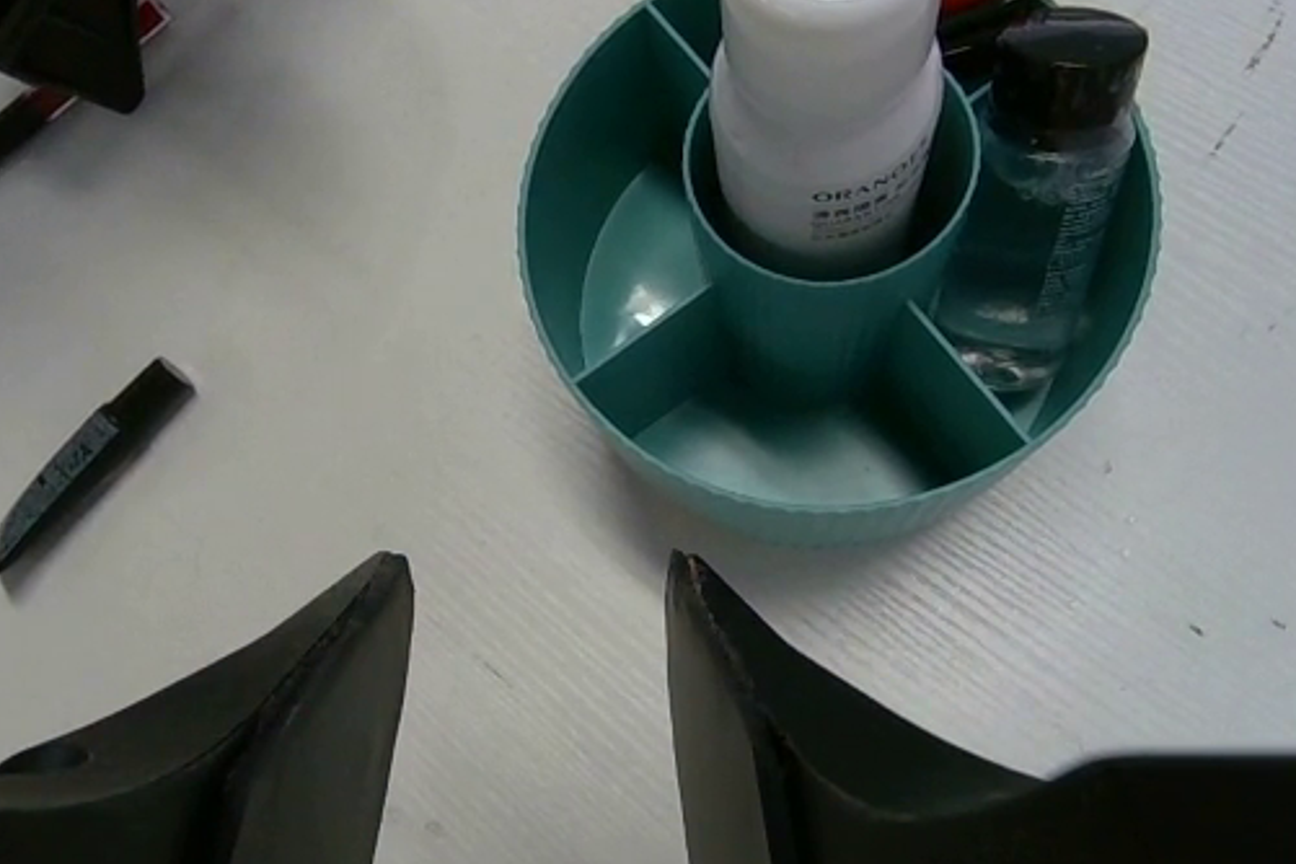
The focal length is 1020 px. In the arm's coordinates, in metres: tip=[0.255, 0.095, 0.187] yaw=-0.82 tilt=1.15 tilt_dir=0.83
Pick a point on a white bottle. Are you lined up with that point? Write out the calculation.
White bottle: pixel (834, 9)
Going straight down, the gripper lands at: (658, 658)
Gap right in the picture ≈ 0.047 m
Gap up in the picture ≈ 0.083 m
Picture right, in the arm's axes = (cos(yaw), sin(yaw)) = (cos(-0.82), sin(-0.82)) = (0.682, -0.731)
Picture up, in the arm's axes = (-sin(yaw), cos(yaw)) = (0.731, 0.682)
Move = gap right × picture right + gap up × picture up = 0.047 × (0.682, -0.731) + 0.083 × (0.731, 0.682) = (0.093, 0.022) m
Target = tip + move = (0.255, 0.095) + (0.093, 0.022) = (0.348, 0.117) m
Distance to move = √(0.093² + 0.022²) = 0.096 m
Lined up (within 0.02 m)? 0.096 ≥ 0.02, so no
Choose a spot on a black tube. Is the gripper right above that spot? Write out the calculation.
Black tube: pixel (84, 464)
Going straight down, the gripper lands at: (658, 658)
Gap right in the picture ≈ -0.198 m
Gap up in the picture ≈ 0.067 m
Picture right, in the arm's axes = (cos(yaw), sin(yaw)) = (cos(-0.82), sin(-0.82)) = (0.682, -0.731)
Picture up, in the arm's axes = (-sin(yaw), cos(yaw)) = (0.731, 0.682)
Move = gap right × picture right + gap up × picture up = -0.198 × (0.682, -0.731) + 0.067 × (0.731, 0.682) = (-0.086, 0.190) m
Target = tip + move = (0.255, 0.095) + (-0.086, 0.190) = (0.169, 0.285) m
Distance to move = √((-0.086)² + 0.190²) = 0.209 m
Lined up (within 0.02 m)? 0.209 ≥ 0.02, so no
